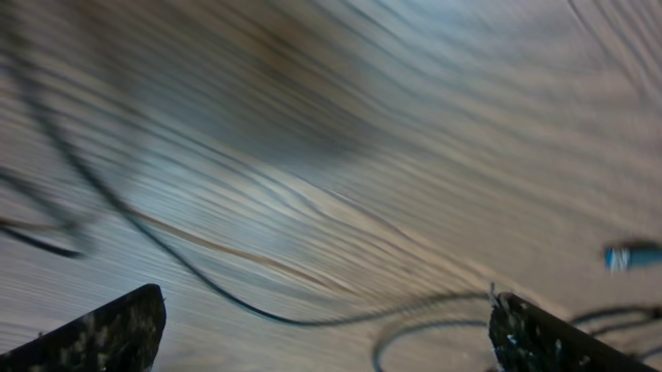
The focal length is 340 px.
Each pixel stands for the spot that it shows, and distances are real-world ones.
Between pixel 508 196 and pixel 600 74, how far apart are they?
7.1 cm

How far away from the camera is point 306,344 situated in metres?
0.248

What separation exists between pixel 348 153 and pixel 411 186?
4.0cm

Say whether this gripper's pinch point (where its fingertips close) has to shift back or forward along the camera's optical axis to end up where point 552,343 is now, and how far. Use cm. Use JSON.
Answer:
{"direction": "back", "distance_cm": 2.6}

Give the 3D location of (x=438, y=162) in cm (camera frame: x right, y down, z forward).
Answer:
(5.3, -1.2, 16.8)

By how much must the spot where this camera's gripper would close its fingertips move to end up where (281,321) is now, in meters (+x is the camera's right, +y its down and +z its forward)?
(-0.033, 0.058, 0.133)

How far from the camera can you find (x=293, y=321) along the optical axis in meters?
0.230

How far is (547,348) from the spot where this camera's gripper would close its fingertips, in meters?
0.053

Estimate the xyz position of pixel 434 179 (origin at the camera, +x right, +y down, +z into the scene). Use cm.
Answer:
(5.3, -0.4, 17.4)

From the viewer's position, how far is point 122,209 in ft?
0.534

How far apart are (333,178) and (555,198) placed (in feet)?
0.429

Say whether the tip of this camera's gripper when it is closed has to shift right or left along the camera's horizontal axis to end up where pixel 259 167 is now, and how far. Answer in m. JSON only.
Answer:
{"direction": "left", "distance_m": 0.033}

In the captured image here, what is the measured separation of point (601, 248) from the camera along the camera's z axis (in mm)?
221

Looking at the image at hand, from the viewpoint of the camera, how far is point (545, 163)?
176 mm

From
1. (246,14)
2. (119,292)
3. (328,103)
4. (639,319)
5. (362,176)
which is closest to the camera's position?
(246,14)

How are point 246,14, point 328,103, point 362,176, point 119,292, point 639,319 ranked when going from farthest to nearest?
point 639,319
point 119,292
point 362,176
point 328,103
point 246,14

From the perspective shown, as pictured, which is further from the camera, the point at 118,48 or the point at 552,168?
the point at 552,168

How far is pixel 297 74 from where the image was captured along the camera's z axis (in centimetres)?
13.6

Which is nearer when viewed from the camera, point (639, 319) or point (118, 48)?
point (118, 48)

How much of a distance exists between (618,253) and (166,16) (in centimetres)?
29.6

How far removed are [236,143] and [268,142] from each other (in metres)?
0.014

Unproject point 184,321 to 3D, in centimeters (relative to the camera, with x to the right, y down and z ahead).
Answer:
(-9.6, 8.8, 21.7)

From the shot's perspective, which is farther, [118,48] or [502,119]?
[502,119]

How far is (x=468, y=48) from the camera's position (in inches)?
5.39

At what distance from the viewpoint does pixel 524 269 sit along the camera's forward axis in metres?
0.226

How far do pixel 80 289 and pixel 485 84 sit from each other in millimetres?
240

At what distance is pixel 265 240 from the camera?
0.185 metres
